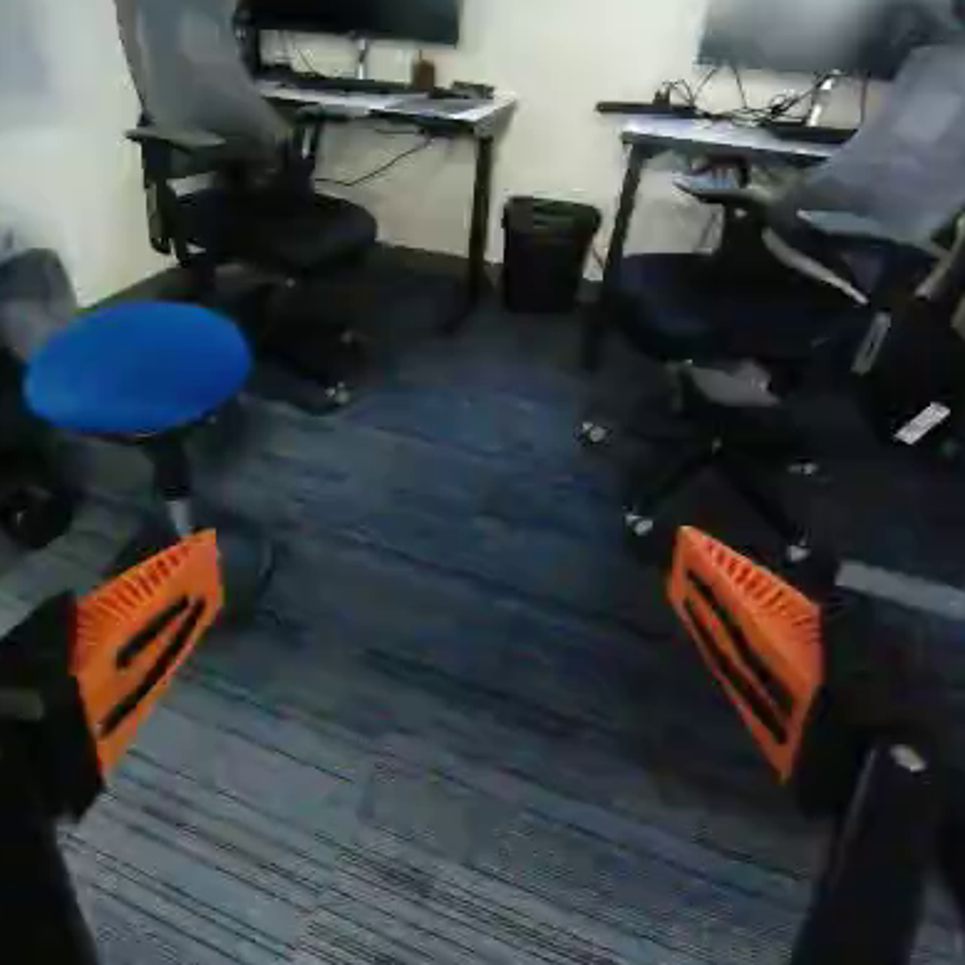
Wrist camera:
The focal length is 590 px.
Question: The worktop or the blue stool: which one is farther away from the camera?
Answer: The worktop is further.

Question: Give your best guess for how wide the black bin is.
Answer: Close to 1.1 ft.

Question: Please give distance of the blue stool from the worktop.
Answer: About 4.9 ft.

